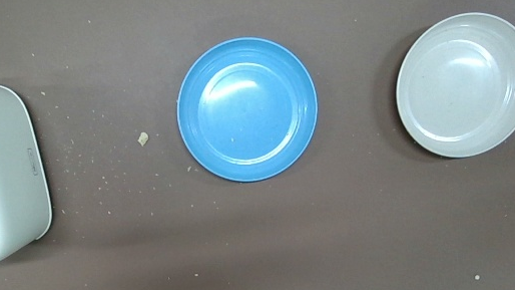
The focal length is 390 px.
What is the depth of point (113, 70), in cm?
55.9
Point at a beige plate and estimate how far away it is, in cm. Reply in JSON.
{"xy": [460, 84], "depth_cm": 55.4}
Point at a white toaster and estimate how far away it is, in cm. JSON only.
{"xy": [2, 167], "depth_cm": 45.4}
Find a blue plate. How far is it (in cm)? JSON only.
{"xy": [247, 109], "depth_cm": 56.4}
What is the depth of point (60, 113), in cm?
56.8
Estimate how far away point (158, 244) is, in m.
0.607
